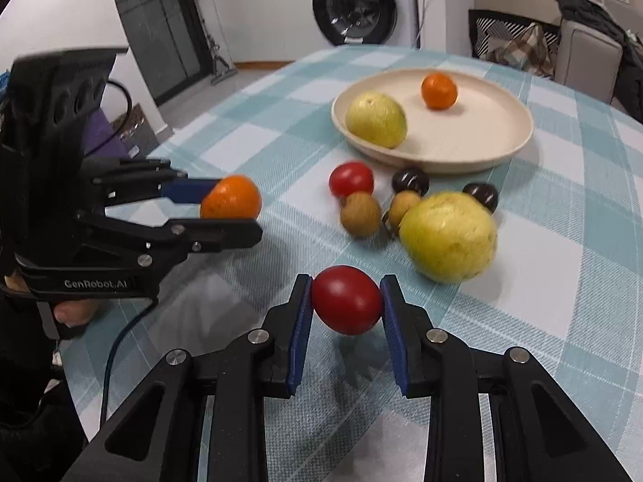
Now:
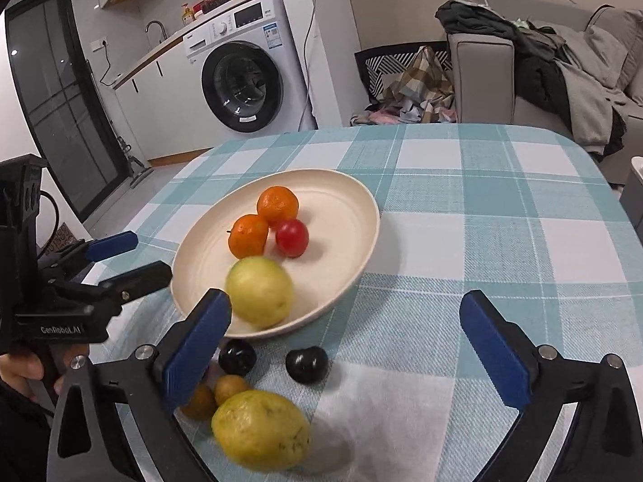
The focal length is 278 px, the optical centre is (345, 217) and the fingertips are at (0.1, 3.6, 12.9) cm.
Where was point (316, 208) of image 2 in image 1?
[468, 104]
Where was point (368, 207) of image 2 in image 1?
[519, 111]
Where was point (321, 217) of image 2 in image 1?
[474, 110]
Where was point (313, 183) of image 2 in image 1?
[466, 85]
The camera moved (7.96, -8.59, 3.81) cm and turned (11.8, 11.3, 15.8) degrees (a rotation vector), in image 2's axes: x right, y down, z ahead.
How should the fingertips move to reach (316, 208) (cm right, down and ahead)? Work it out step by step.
In image 1: (468, 104)
Lens distortion: too large to triangulate
Estimated depth ≈ 28.0 cm
Right of the camera = (x - centre x) × depth / focal length = (316 - 345) × 28.0 / 278 = -2.9 cm
Down from the camera = (y - centre y) × depth / focal length = (208 - 217) × 28.0 / 278 = -0.9 cm
Offset = (right, down, depth) - fingertips = (-2.9, -0.9, 28.0) - (0.1, 3.6, 12.9) = (-3.0, -4.5, 15.1) cm
Between the fingers? no
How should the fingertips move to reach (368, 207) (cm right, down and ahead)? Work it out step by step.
In image 1: (519, 111)
Lens distortion: too large to triangulate
Estimated depth ≈ 24.1 cm
Right of the camera = (x - centre x) × depth / focal length = (368 - 345) × 24.1 / 278 = 2.0 cm
Down from the camera = (y - centre y) × depth / focal length = (207 - 217) × 24.1 / 278 = -0.9 cm
Offset = (right, down, depth) - fingertips = (2.0, -0.9, 24.1) - (0.1, 3.6, 12.9) = (1.9, -4.5, 11.2) cm
Between the fingers? no
